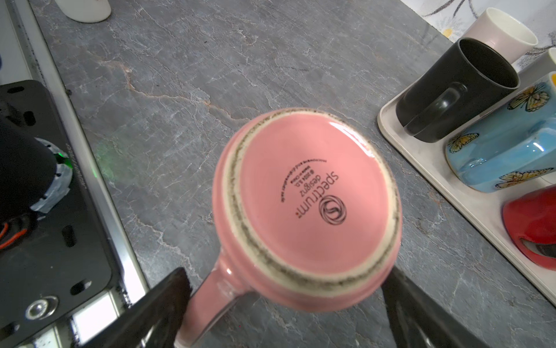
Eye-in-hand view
State the lateral offset of the mug at <307, 208> with respect to the gripper tips. Give it in inches.

right by 0.4 in

For alignment with the handle at <450, 96>, what lateral step should the arm take? Give it in inches.

right by 7.1 in

how far ahead along the gripper direction is the handle at <450, 96>
Give it in inches.

6.3 in

I'm the arm. In my wrist camera, how far is the handle at <450, 96> above or below where I'm pointing? Give it in inches.

up by 2.3 in

the depth at the mug at <307, 208>? Give it in inches.

3.1 in

